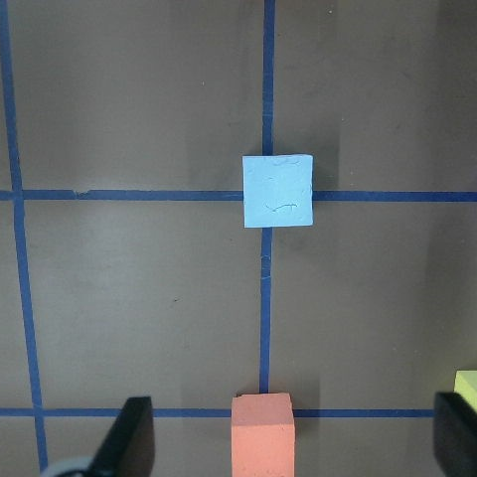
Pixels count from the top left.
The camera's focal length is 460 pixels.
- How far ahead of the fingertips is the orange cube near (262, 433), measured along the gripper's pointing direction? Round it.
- 10 inches
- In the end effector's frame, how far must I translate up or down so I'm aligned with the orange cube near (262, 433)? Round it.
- 6 inches down
